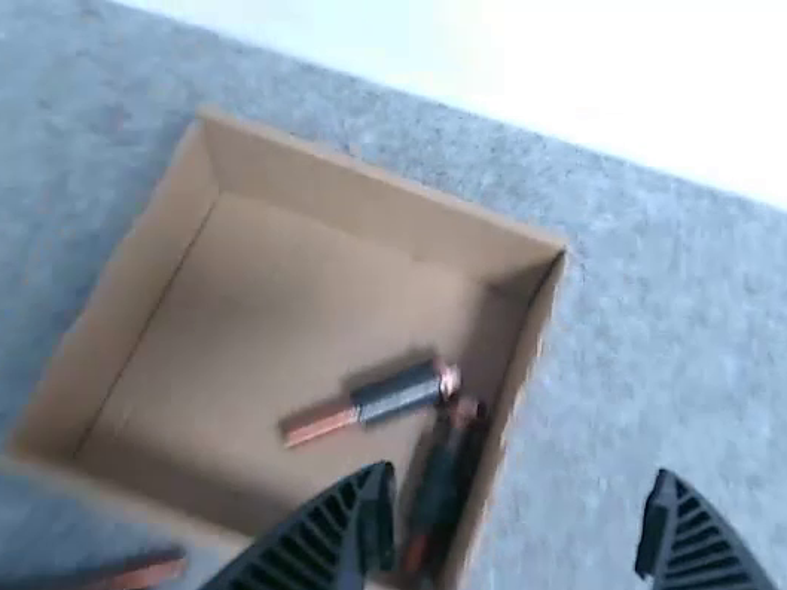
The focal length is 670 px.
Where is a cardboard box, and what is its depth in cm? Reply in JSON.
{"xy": [281, 268], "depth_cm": 29.3}
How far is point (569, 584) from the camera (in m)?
0.268
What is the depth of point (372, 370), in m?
0.284
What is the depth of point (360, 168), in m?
0.255
